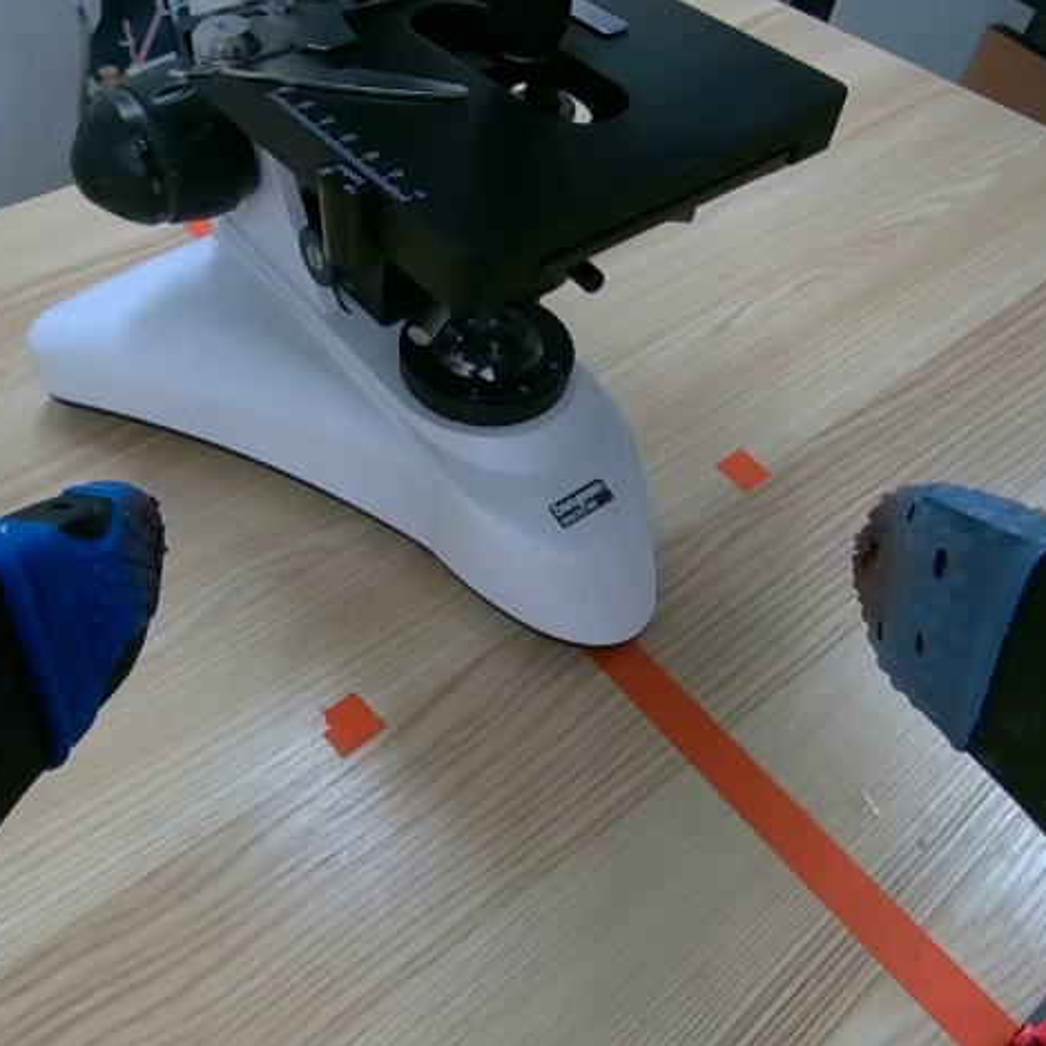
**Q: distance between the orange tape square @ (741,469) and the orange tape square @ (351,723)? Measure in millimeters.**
215 millimeters

